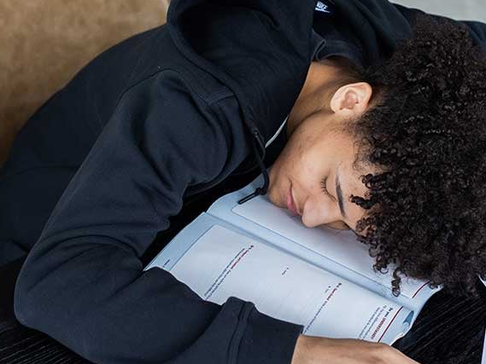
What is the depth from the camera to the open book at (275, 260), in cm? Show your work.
Edge pixels: (196, 217), (396, 342)
Physical span across the view ≈ 27.3 cm
Apparent span = √((396 - 196)² + (342 - 217)²) = 236 px
Focal length ≈ 900 px
Distance = focal length · physical span / apparent span = 900 · 27.3 / 236 = 104.1 cm
